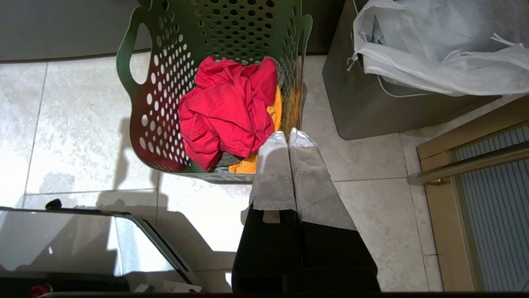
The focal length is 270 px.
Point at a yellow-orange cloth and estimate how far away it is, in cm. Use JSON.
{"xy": [241, 167], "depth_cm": 66.0}
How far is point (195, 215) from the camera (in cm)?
67.5
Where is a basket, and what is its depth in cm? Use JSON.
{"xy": [239, 30], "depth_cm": 63.5}
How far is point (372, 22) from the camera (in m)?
0.468
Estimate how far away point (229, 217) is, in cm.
67.7
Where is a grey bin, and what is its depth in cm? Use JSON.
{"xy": [379, 108], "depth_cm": 51.9}
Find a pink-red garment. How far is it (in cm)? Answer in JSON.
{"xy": [226, 123], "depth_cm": 53.4}
